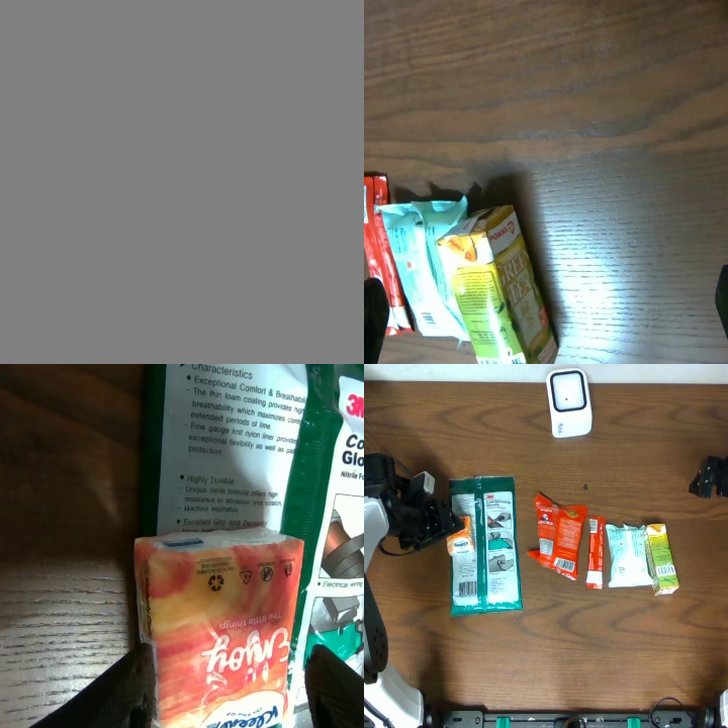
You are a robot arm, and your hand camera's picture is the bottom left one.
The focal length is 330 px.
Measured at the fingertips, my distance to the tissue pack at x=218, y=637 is 0.009 m.
